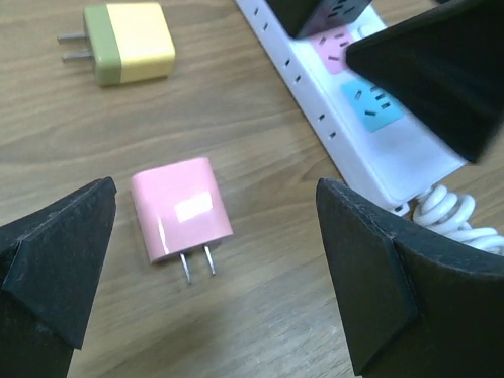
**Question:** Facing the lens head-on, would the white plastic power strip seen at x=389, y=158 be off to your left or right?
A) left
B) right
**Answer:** A

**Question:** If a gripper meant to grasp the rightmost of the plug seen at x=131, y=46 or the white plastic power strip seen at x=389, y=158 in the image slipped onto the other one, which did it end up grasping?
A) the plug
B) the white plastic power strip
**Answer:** A

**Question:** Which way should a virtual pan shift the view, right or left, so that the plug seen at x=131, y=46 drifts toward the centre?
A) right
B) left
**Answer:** B

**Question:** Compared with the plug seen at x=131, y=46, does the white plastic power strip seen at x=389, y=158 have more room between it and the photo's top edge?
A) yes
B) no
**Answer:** A

